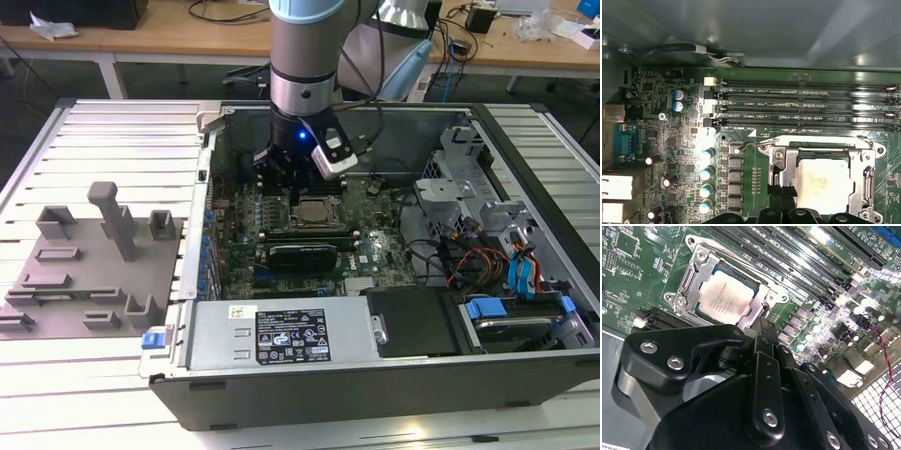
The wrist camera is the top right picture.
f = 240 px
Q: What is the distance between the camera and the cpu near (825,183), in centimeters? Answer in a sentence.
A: The camera is separated from the cpu near (825,183) by 18.4 cm.
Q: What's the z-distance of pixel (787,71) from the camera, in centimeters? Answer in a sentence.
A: Pixel (787,71) lies at roughly 19.1 cm from the camera.
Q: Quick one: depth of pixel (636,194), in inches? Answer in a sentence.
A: In camera coordinates, pixel (636,194) has a depth of 7.1 in.
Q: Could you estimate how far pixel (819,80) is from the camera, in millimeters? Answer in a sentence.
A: The distance between the lens and pixel (819,80) is 189 mm.
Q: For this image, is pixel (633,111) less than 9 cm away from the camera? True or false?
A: False.
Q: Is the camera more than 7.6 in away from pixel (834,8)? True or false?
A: False.
